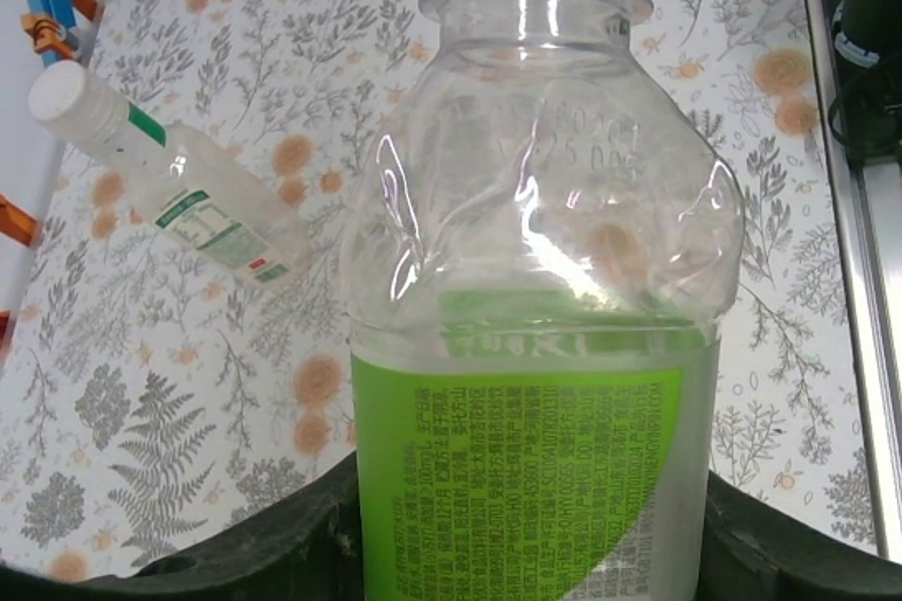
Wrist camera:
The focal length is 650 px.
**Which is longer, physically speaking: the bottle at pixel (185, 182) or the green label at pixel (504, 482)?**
the bottle

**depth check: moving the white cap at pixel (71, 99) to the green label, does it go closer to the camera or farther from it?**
closer

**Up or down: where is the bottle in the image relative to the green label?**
up

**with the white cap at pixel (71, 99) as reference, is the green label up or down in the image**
down

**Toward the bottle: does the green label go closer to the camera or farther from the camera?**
farther

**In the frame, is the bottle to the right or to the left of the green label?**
left

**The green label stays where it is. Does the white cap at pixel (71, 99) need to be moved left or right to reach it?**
right

